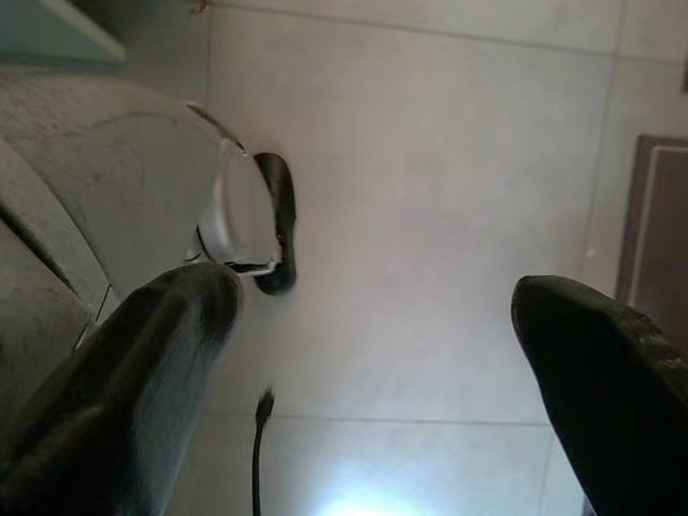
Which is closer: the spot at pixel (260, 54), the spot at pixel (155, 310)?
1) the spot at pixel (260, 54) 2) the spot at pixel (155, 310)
2

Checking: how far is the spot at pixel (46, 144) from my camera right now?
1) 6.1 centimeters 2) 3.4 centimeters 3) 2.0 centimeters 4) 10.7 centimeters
4

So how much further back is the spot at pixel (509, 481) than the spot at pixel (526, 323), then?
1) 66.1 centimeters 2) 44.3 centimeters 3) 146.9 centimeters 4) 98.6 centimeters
1

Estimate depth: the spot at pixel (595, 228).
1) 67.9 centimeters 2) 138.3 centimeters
1

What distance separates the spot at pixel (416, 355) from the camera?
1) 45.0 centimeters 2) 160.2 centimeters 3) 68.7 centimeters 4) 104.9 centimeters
3

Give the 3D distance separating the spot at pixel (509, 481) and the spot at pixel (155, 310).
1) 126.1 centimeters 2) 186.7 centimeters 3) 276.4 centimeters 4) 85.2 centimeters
4

